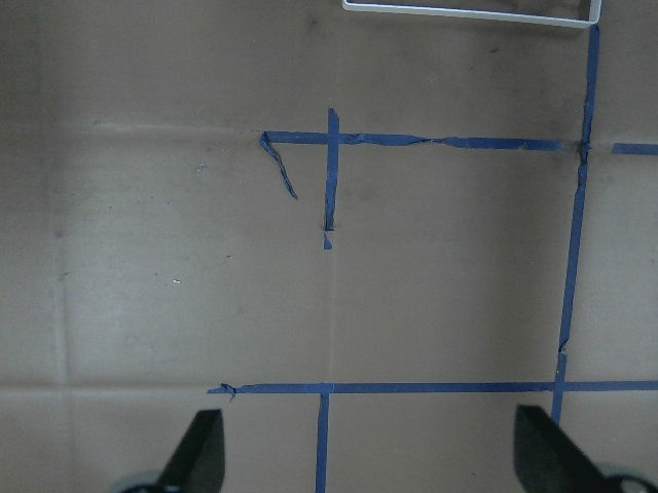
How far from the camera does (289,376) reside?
461mm

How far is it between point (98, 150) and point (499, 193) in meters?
0.364

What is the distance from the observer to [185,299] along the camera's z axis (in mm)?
442

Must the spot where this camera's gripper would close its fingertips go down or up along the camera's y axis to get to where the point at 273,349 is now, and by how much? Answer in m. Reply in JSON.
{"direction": "down", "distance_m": 0.041}

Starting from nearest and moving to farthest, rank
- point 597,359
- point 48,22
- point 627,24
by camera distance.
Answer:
point 48,22 < point 627,24 < point 597,359

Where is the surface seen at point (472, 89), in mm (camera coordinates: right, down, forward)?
(128, -142, 432)

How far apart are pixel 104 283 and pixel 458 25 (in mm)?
393

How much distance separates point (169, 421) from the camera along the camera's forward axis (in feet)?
1.506

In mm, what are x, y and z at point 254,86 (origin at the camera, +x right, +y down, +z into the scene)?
(-67, -140, 418)

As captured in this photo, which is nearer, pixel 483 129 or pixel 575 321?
pixel 483 129

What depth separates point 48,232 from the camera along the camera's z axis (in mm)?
424

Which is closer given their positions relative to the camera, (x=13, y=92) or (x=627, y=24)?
(x=13, y=92)

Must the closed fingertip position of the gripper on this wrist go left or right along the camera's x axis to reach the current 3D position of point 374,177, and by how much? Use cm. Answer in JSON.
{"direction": "right", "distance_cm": 2.8}

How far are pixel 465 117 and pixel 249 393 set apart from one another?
329 mm

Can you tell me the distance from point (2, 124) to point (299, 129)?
0.834ft

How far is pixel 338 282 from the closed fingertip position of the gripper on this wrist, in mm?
291

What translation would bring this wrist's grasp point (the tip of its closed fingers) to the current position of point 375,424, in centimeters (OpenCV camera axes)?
(3.3, 11.9, 31.5)

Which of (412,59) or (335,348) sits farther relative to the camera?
(335,348)

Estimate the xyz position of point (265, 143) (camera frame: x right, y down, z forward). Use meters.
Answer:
(-0.058, -0.092, 0.426)

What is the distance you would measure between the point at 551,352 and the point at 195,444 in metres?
0.439

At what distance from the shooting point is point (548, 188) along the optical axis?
452mm

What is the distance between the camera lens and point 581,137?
446 mm

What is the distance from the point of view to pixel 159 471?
46.7 centimetres

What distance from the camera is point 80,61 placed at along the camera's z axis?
404mm

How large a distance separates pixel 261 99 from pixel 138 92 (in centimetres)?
10.5

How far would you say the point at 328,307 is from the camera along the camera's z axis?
1.487 ft

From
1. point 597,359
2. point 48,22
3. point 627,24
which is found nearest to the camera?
point 48,22
